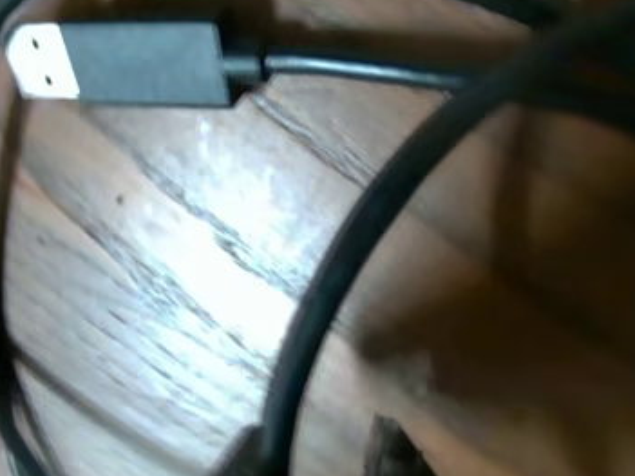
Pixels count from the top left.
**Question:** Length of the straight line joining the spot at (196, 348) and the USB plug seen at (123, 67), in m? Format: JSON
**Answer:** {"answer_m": 0.055}

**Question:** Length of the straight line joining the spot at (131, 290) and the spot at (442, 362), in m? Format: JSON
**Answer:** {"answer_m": 0.063}

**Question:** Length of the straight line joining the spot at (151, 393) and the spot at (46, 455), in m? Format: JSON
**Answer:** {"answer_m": 0.046}

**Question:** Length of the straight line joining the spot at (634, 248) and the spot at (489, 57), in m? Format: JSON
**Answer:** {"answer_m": 0.034}

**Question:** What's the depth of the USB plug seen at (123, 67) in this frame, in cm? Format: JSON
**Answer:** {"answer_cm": 9.3}

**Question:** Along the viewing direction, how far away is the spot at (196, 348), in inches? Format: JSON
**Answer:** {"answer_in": 4.6}

